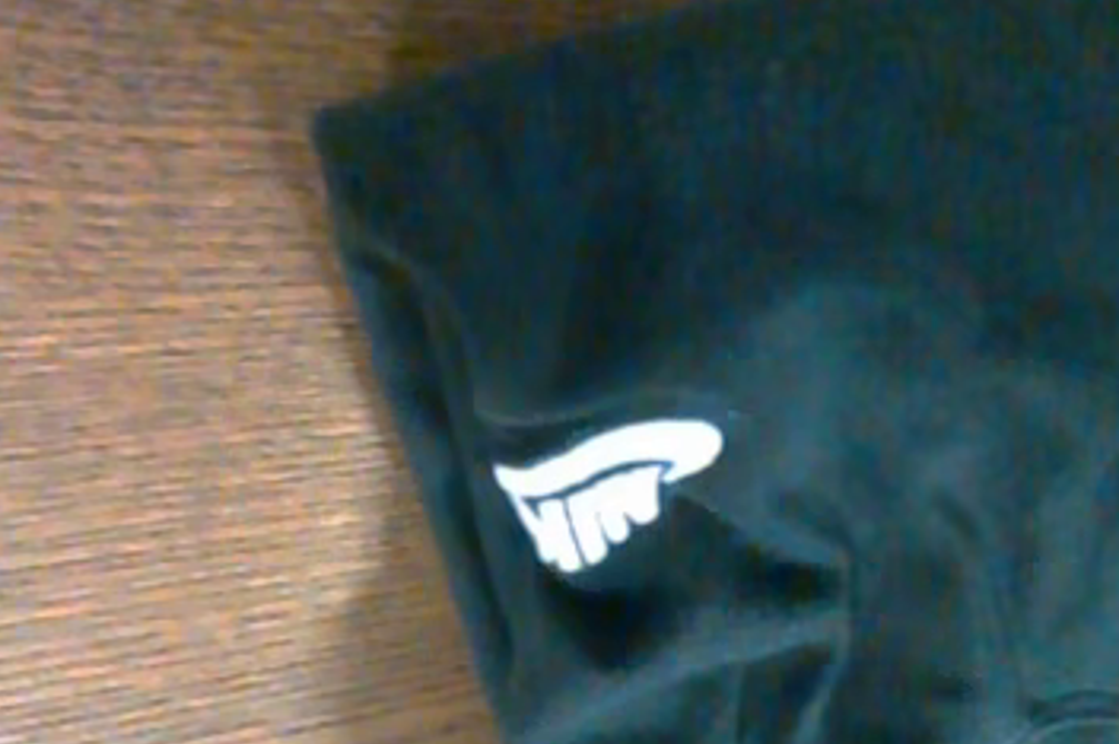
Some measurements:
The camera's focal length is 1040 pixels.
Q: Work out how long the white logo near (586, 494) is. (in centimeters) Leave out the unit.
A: 2.3
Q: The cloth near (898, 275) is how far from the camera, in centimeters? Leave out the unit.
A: 11.9
